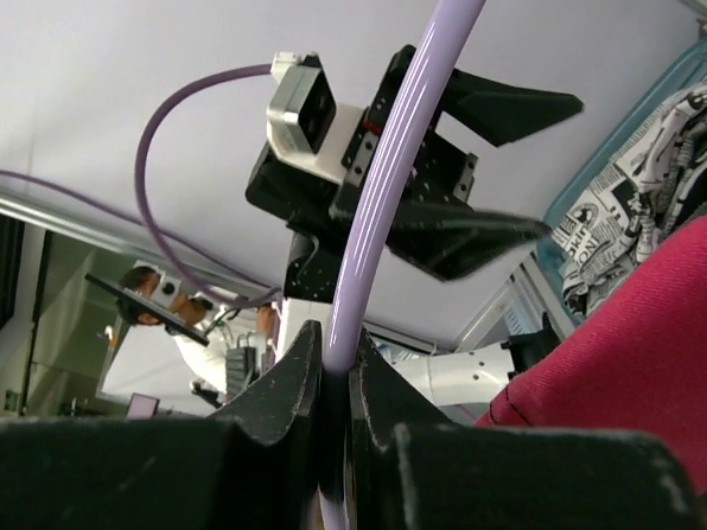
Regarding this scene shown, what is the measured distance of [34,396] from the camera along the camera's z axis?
4594 millimetres

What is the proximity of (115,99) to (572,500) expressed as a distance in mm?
778

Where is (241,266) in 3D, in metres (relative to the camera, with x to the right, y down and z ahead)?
(-0.205, 0.002, 0.848)

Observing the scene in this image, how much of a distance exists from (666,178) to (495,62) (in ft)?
0.951

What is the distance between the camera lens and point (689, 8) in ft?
1.990

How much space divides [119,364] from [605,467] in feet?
12.672

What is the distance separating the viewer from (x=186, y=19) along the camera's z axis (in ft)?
1.998

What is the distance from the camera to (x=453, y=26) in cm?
7.5

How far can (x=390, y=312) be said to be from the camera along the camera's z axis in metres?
0.928

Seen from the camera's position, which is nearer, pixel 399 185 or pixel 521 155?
pixel 399 185

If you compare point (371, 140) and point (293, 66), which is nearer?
point (293, 66)

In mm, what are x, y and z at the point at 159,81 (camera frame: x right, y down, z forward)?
(-278, -263, 655)

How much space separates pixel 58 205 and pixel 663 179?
2.818 ft

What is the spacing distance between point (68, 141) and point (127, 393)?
3.298m

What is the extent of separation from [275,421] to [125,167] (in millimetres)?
769

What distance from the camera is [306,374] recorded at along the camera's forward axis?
0.316 feet

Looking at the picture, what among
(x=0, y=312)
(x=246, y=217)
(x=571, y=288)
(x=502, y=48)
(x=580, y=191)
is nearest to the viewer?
(x=571, y=288)

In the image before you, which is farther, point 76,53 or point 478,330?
point 478,330

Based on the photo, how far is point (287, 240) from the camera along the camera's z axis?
2.683 feet

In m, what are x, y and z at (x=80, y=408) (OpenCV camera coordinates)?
(-2.754, 1.446, 4.606)

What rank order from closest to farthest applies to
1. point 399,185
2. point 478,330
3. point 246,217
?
1. point 399,185
2. point 246,217
3. point 478,330

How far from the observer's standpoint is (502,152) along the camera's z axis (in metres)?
0.729

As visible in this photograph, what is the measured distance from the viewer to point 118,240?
0.785 meters
